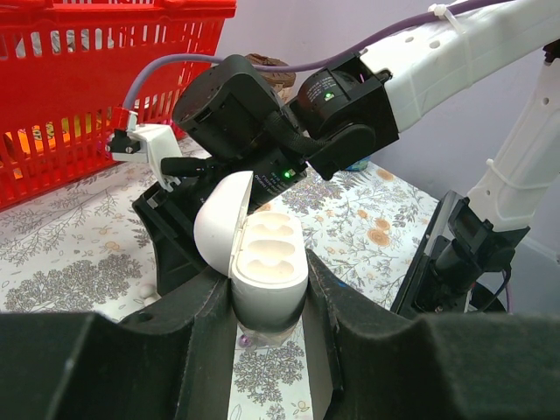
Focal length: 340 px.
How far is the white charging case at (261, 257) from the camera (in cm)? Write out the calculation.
Physical size ≈ 5.7 cm
Edges: (218, 183), (297, 319)
Size in pixels = √((297 - 218)² + (319 - 183)²) = 157 px
Distance from the camera = focal length × physical size / size in pixels = 340 × 5.7 / 157 = 12.3 cm
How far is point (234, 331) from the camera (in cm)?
12.1
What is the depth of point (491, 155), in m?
0.683
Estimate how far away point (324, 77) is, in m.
0.287
